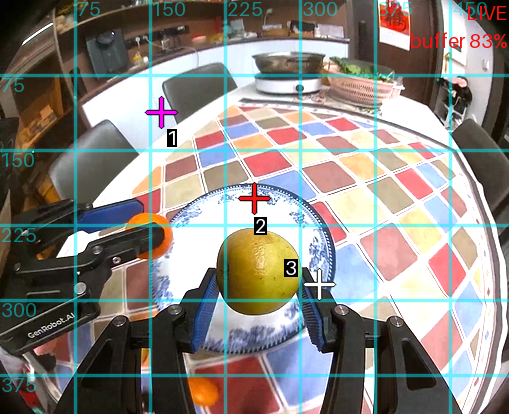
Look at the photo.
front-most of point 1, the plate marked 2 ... The plate marked 2.
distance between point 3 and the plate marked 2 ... 14 centimetres.
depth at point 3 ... 18 centimetres.
